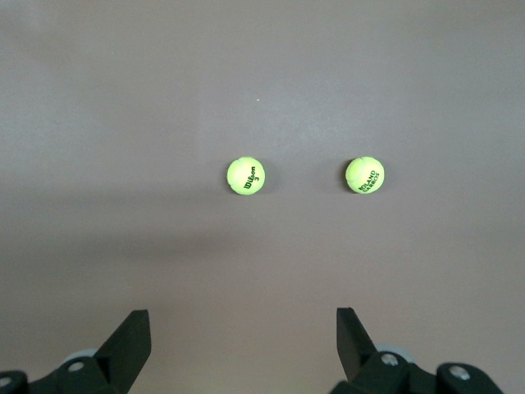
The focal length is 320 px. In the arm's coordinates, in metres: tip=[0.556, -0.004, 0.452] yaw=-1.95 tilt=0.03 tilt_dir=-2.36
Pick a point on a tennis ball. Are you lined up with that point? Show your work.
Tennis ball: pixel (247, 176)
Going straight down, the gripper lands at: (249, 199)
Gap right in the image: about -0.003 m
Gap up in the image: about 0.048 m
Image right, in the arm's axes = (cos(yaw), sin(yaw)) = (cos(-1.95), sin(-1.95)) = (-0.370, -0.929)
Image up, in the arm's axes = (-sin(yaw), cos(yaw)) = (0.929, -0.370)
Move = gap right * image right + gap up * image up = -0.003 * (-0.370, -0.929) + 0.048 * (0.929, -0.370) = (0.046, -0.015) m
Goal = tip + move = (0.556, -0.004) + (0.046, -0.015) = (0.602, -0.019) m
Length of the move = sqrt(0.046^2 + (-0.015)^2) = 0.048 m
Lined up (within 0.02 m)? 0.048 >= 0.02, so no
